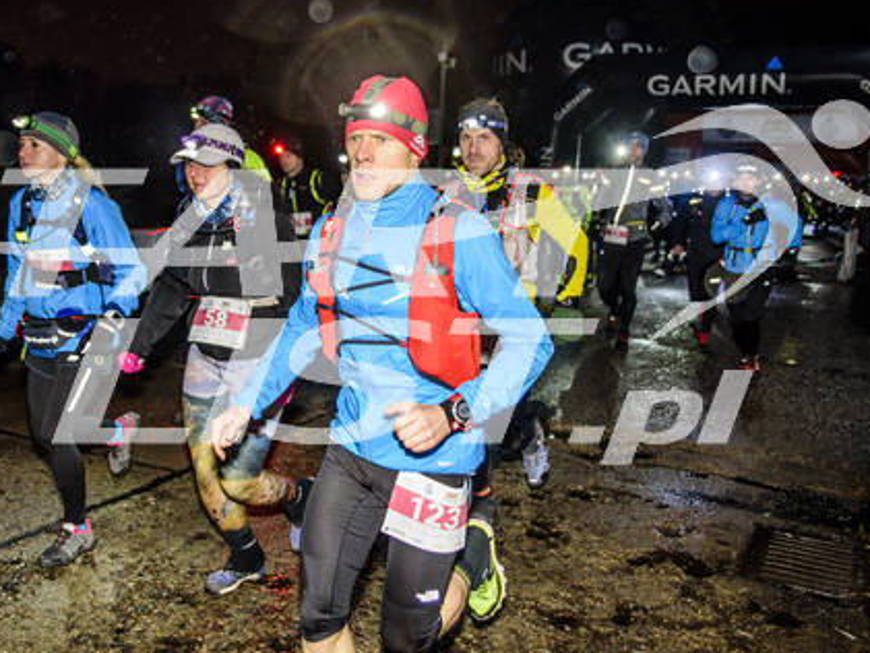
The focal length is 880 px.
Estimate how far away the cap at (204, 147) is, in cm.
287.0
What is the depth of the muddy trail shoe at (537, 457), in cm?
402.0
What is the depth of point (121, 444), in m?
3.623
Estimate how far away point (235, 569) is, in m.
2.982
